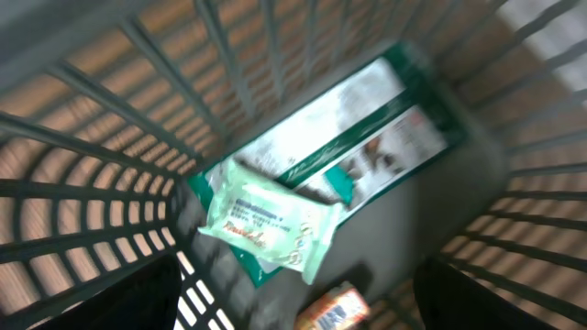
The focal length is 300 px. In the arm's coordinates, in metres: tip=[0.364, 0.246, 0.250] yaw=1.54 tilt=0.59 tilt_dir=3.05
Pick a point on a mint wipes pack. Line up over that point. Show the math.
Mint wipes pack: at (266, 220)
Going straight down, the gripper lands at: (285, 225)
Gap right in the image ≈ -0.019 m
Gap up in the image ≈ 0.004 m
Image right, in the arm's axes = (cos(yaw), sin(yaw)) = (cos(1.54), sin(1.54)) = (0.031, 1.000)
Image up, in the arm's axes = (-sin(yaw), cos(yaw)) = (-1.000, 0.031)
Move = gap right · image right + gap up · image up = -0.019 · (0.031, 1.000) + 0.004 · (-1.000, 0.031) = (-0.005, -0.019) m
Target = tip + move = (0.364, 0.246) + (-0.005, -0.019) = (0.359, 0.227) m
Length of the move = √((-0.005)² + (-0.019)²) = 0.01965 m
Lined up already (within 0.02 m)? 0.01965 < 0.02, so yes
